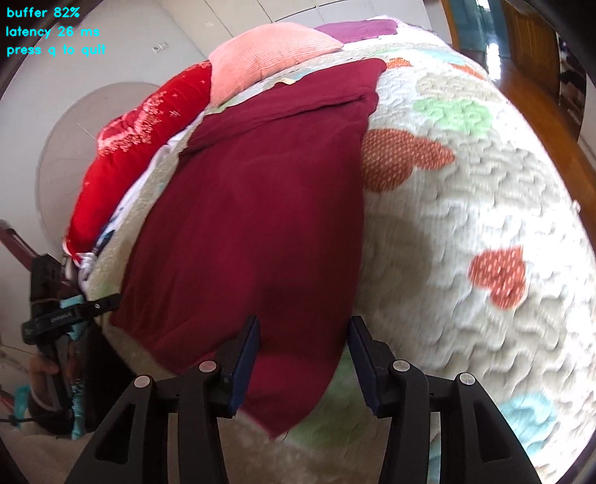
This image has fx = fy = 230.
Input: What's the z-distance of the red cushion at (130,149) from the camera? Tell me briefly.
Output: 484 mm.
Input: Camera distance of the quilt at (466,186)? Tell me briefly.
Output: Somewhere near 124 mm.
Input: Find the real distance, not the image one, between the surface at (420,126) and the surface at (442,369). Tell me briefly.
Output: Straight line: 210 mm.
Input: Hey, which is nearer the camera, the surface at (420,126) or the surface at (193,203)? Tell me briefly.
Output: That would be the surface at (420,126).
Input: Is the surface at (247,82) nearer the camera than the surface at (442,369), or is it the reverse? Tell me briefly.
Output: The surface at (442,369) is closer to the camera.
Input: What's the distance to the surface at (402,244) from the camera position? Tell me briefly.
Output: 130 mm from the camera.
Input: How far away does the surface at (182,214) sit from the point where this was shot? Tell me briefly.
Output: Depth: 253 mm.
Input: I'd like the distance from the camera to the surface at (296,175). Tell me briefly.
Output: Roughly 185 mm from the viewpoint.
